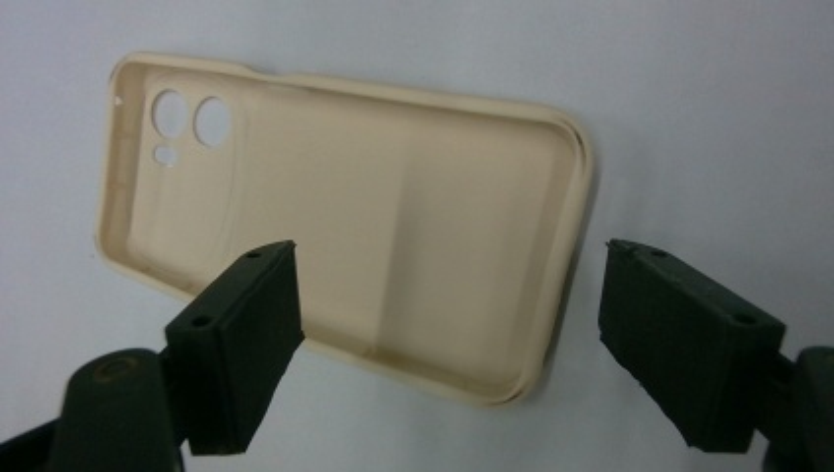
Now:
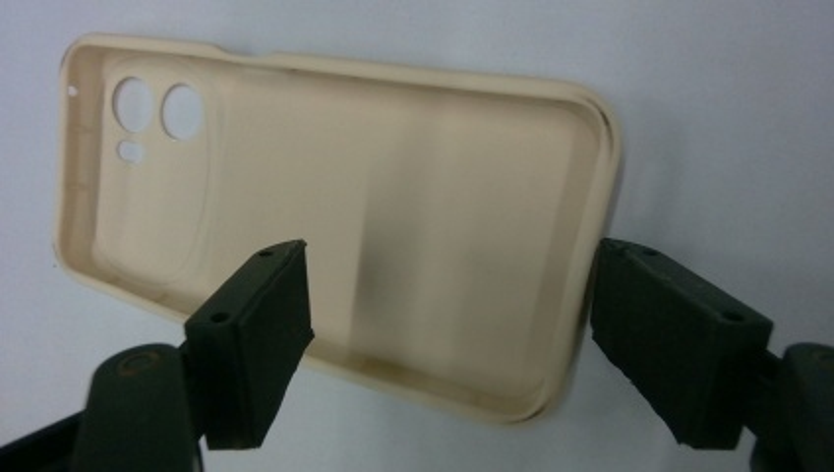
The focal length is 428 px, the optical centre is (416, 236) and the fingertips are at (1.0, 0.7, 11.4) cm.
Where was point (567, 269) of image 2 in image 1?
[545, 269]
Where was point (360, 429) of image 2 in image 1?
[365, 412]
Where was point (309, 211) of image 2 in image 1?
[321, 214]
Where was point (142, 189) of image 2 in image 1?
[174, 189]
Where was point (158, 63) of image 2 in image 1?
[193, 79]
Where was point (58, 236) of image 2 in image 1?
[98, 229]
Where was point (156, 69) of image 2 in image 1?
[191, 84]
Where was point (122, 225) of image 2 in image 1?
[155, 220]
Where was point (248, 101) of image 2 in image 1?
[272, 114]
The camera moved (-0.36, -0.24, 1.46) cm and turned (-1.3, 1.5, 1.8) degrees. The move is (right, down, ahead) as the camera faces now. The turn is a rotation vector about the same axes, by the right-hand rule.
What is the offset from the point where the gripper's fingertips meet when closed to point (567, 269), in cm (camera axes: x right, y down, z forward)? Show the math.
In image 1: (545, 269)
Lens distortion: small
Corrected for the turn = (545, 269) rotated by (1.3, -1.5, -1.8) degrees = (534, 255)
Parallax in x = 534 − 567 = -33 px
Pixels from centre = 534 − 416 = 118 px
Depth = (focal length × move right − pixels from centre × move ahead) / parallax = (428 × (-0.36) − 118 × 1.46) / (-33) = (-154.08 − 172.28) / (-33) = -326.36 / (-33) = 9.9 cm
Right of the camera = (x − centre x) × depth / focal length = (567 − 416) × 9.9 / 428 = 3.5 cm
Down from the camera = (y − centre y) × depth / focal length = (269 − 236) × 9.9 / 428 = 0.8 cm
Offset = (right, down, depth) − fingertips = (3.5, 0.8, 9.9) − (1.0, 0.7, 11.4) = (2.5, 0.1, -1.5) cm
Is that point where the fingertips would close? maybe
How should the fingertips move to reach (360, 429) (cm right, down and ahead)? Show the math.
In image 1: (365, 412)
Lens distortion: small
Corrected for the turn = (365, 412) rotated by (1.3, -1.5, -1.8) degrees = (359, 403)
Parallax in y = 403 − 429 = -26 px
Pixels from centre = 403 − 236 = 167 px
Depth = (focal length × move down − pixels from centre × move ahead) / parallax = (428 × (-0.24) − 167 × 1.46) / (-26) = (-102.72 − 243.82) / (-26) = -346.54 / (-26) = 13.3 cm
Right of the camera = (x − centre x) × depth / focal length = (360 − 416) × 13.3 / 428 = -1.7 cm
Down from the camera = (y − centre y) × depth / focal length = (429 − 236) × 13.3 / 428 = 6.0 cm
Offset = (right, down, depth) − fingertips = (-1.7, 6.0, 13.3) − (1.0, 0.7, 11.4) = (-2.7, 5.3, 1.9) cm
Is that point where the fingertips would close? no
